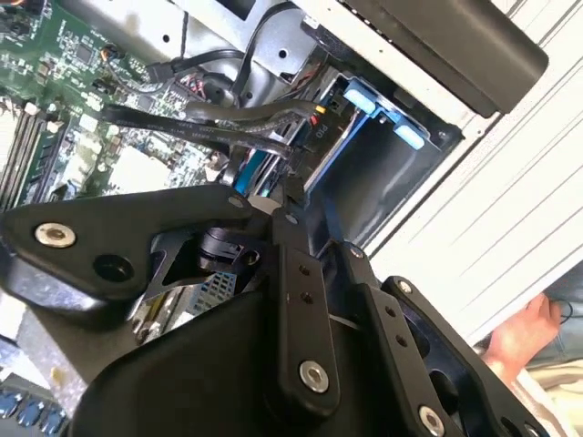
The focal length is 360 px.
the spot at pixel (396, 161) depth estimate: 24 centimetres
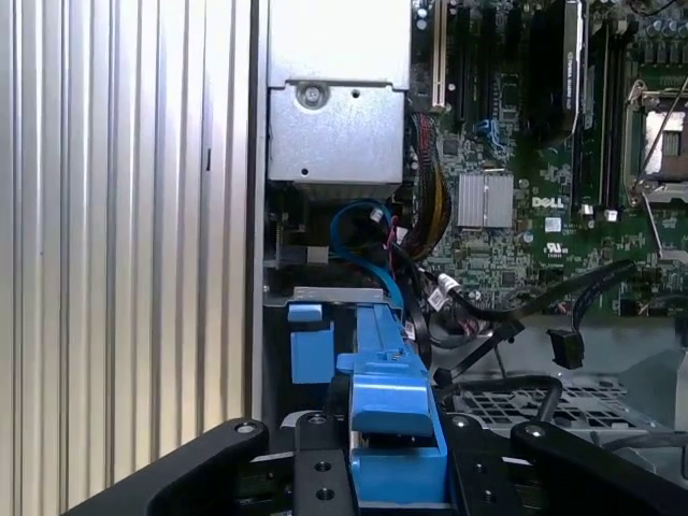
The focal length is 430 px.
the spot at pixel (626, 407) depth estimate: 31 centimetres
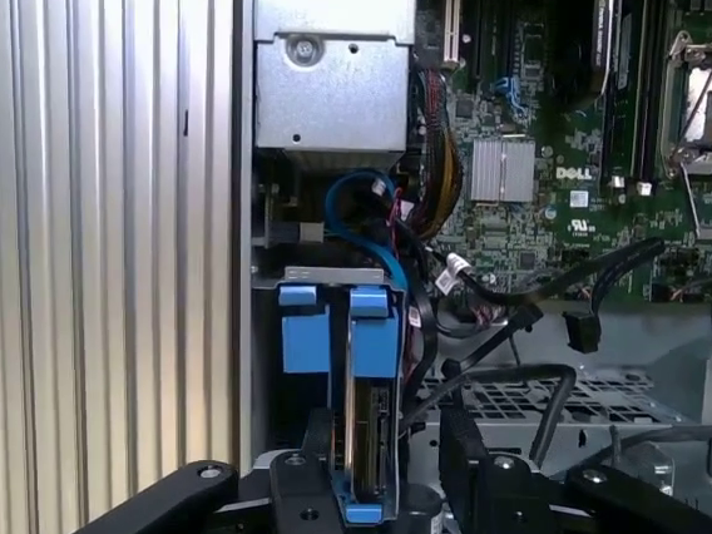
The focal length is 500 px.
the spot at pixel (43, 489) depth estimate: 38 centimetres
